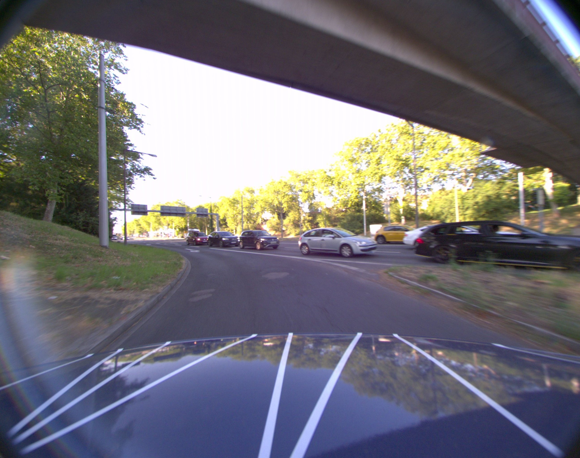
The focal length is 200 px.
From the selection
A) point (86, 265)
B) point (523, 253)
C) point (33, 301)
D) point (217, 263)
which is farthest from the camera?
point (217, 263)

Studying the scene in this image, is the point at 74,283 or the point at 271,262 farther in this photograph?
the point at 271,262

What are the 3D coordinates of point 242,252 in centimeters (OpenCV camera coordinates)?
(-361, 158, 1511)

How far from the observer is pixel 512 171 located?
115 feet

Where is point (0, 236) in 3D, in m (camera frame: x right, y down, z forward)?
(-9.46, 0.15, 6.62)

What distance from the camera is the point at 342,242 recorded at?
955 centimetres

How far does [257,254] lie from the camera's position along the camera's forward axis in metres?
13.4

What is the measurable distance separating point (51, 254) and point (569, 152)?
2867cm

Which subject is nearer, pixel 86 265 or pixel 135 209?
pixel 86 265

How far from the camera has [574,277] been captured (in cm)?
503

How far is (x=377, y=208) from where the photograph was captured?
162 ft

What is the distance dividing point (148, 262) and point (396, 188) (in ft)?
155

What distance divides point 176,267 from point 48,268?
3.49 metres

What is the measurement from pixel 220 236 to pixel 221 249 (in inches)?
72.0

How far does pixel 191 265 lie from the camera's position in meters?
10.1

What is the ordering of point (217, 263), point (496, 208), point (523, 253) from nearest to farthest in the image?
point (523, 253) → point (217, 263) → point (496, 208)

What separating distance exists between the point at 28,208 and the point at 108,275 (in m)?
20.8

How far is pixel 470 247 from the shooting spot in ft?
20.6

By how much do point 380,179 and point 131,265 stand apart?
148ft

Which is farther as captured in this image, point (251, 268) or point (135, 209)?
point (135, 209)

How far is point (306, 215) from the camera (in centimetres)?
6761

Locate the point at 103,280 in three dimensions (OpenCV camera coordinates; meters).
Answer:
(-4.83, 1.27, 5.25)

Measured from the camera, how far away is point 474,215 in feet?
107
